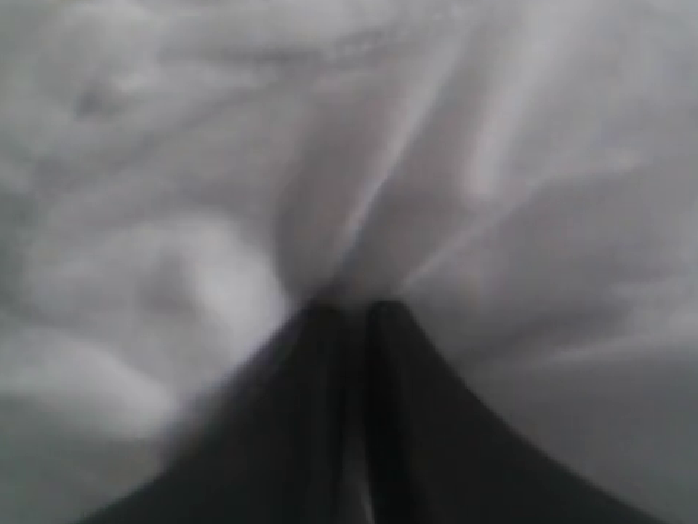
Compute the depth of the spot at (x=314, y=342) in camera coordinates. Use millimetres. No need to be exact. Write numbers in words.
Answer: One hundred seventeen millimetres
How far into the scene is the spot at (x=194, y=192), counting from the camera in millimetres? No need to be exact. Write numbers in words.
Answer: One hundred thirty-six millimetres
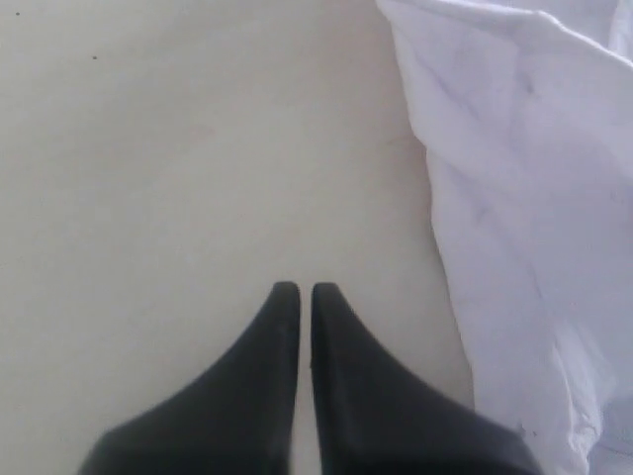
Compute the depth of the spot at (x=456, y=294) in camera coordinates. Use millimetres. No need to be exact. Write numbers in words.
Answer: Two hundred twenty-one millimetres
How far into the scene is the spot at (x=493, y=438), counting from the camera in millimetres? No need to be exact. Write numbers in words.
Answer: Sixty-two millimetres
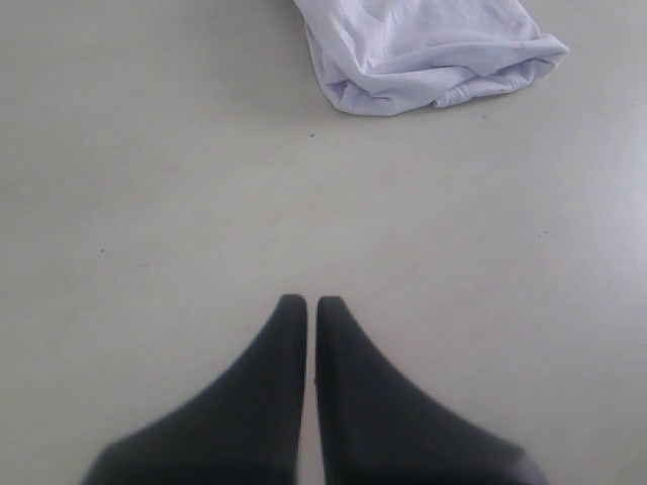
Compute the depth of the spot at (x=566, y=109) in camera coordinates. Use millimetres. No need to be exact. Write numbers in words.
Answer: Four hundred eighty-two millimetres
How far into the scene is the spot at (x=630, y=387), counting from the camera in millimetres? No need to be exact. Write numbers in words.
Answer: Three hundred twenty-four millimetres
